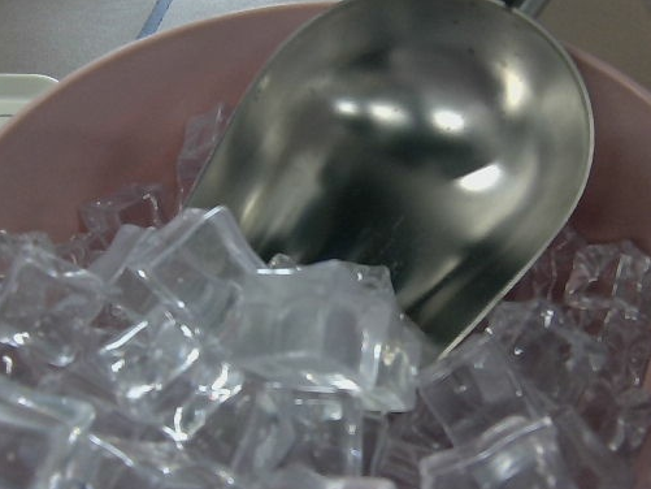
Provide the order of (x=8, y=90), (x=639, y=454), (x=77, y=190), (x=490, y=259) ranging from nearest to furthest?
1. (x=639, y=454)
2. (x=490, y=259)
3. (x=77, y=190)
4. (x=8, y=90)

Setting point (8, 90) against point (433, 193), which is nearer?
point (433, 193)

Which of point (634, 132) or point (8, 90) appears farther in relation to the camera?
point (8, 90)

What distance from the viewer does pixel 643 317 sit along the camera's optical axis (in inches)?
6.50

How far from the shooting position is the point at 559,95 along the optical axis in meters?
0.183

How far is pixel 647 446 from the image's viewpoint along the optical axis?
5.31 inches

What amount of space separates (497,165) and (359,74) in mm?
52

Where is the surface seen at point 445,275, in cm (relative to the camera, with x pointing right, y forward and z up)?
(3.4, 17.2, -0.9)

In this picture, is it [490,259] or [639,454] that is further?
[490,259]

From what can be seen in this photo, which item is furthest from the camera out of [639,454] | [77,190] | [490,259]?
[77,190]

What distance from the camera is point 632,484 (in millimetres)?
119

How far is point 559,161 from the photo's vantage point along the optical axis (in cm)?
17.7

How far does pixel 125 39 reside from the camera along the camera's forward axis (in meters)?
0.407

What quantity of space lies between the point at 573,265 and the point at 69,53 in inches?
13.67

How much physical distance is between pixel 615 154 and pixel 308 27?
0.341ft

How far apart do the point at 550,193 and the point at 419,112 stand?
0.153 ft

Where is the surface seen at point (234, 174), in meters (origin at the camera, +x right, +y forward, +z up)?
(-0.029, 0.198, 0.022)

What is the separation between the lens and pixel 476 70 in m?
0.191

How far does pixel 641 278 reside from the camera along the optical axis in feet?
0.554

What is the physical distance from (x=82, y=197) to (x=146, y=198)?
0.069ft

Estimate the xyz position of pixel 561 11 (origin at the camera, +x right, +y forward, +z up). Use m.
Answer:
(0.157, 0.409, 0.155)

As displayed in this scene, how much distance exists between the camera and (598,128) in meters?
0.193

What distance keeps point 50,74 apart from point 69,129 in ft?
0.713
